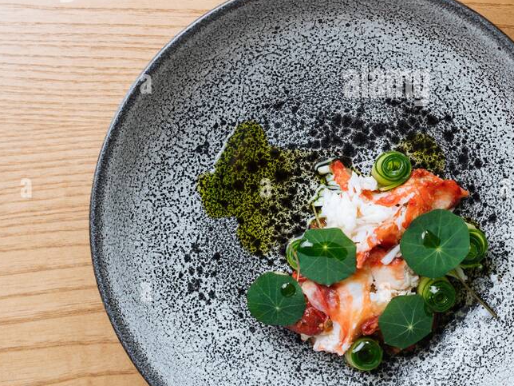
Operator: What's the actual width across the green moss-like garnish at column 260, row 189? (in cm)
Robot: 6.3 centimetres.
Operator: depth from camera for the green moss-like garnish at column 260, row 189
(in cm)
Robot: 52.4 centimetres.
